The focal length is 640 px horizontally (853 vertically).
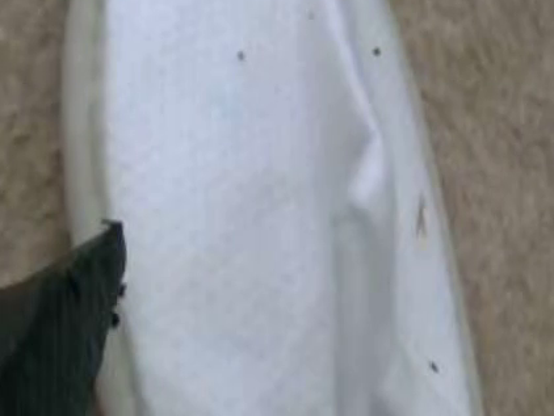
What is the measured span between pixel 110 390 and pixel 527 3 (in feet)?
0.707

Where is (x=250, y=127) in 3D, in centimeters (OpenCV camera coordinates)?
(-0.6, -1.5, 16.0)

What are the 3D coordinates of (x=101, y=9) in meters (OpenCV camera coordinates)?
(-0.043, -0.036, 0.162)

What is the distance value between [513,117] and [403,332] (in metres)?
0.110

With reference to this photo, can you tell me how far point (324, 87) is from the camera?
0.535 ft

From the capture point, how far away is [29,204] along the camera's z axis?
0.492 ft

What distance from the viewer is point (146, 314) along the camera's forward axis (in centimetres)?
13.9

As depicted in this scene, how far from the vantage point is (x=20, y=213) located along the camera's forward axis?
0.148m

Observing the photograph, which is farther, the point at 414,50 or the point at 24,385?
the point at 414,50

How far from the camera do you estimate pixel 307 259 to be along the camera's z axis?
5.92 inches

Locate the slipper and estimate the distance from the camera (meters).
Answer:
[268, 312], 0.146 meters

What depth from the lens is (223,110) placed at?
16.0 cm

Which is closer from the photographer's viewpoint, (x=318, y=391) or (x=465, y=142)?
(x=318, y=391)

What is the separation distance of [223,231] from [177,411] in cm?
3.3

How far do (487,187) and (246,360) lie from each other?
11.4 cm

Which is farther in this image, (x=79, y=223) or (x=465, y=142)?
(x=465, y=142)

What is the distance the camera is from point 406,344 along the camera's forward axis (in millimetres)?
156

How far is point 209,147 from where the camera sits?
0.156 m
